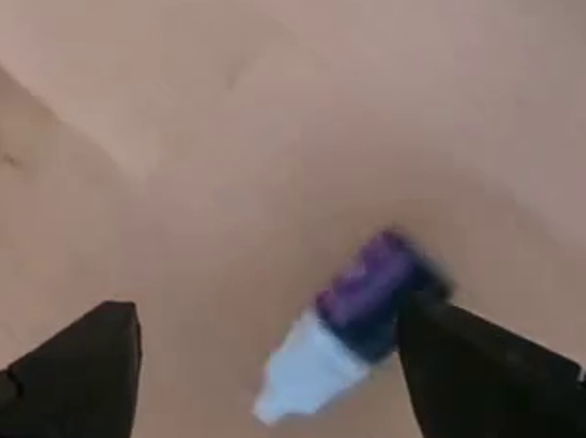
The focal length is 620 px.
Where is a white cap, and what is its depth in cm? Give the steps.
Pixel: (313, 370)
Edges: (274, 353), (326, 405)
Size in pixels = sqrt((326 - 274)^2 + (405 - 353)^2) = 74 px
Physical size ≈ 1.6 cm
Depth = focal length * physical size / size in pixels = 620 * 1.6 / 74 = 13.4 cm
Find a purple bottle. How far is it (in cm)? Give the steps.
Pixel: (343, 333)
Edges: (259, 417), (422, 255)
Size in pixels = sqrt((422 - 259)^2 + (417 - 255)^2) = 230 px
Physical size ≈ 5.1 cm
Depth = focal length * physical size / size in pixels = 620 * 5.1 / 230 = 13.7 cm
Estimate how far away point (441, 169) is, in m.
0.131
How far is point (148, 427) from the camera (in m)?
0.144
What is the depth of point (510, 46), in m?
0.128
